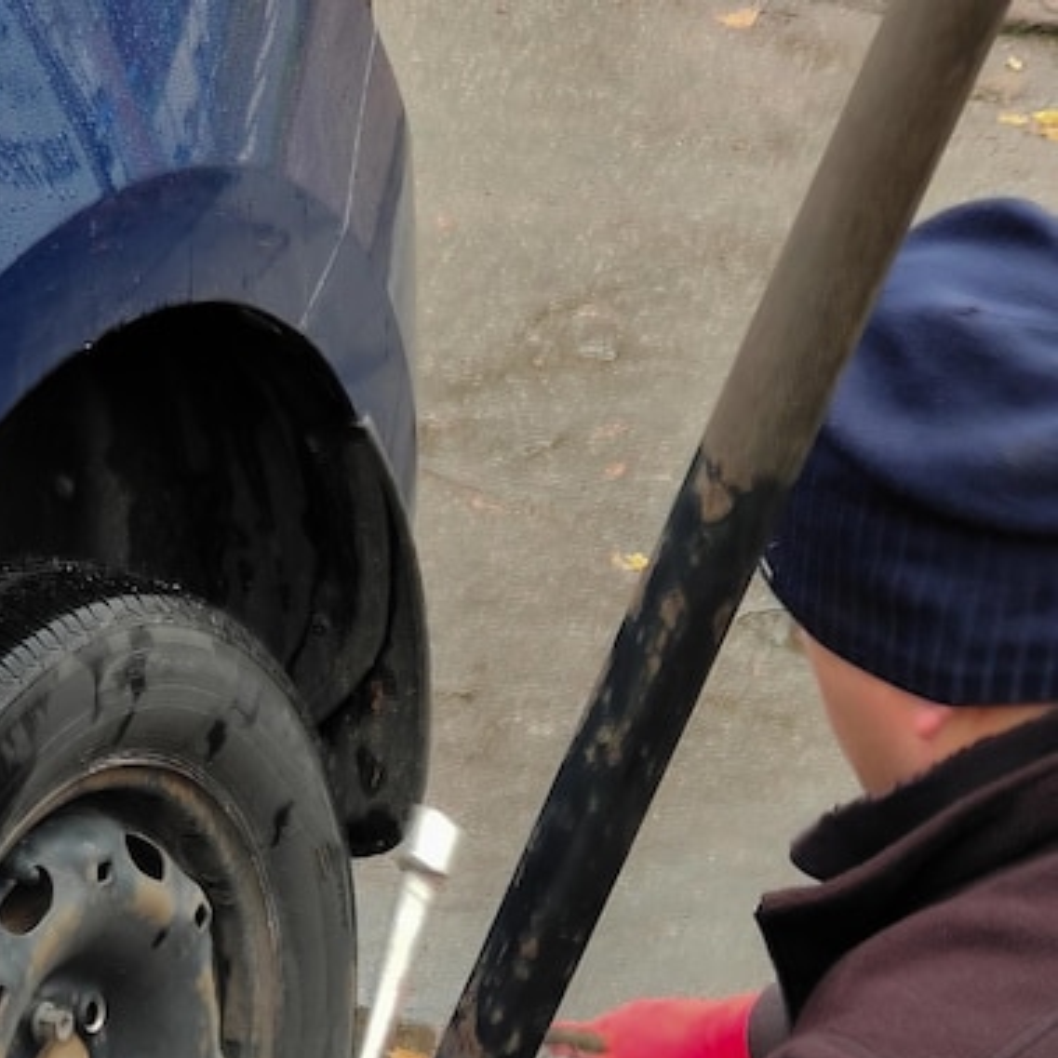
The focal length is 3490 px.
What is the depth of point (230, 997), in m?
2.088
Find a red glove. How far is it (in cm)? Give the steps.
Location: (668, 1045)
Edges: (545, 1039), (746, 1048)
Span in the image = √((746 - 545)² + (1048 - 1039)²) = 201 px
Physical span ≈ 11.2 cm
Distance from the camera = focal length · physical span / span in the image = 3490 · 11.2 / 201 = 194.5 cm
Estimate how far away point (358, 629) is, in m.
2.176
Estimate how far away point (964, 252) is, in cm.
155.2
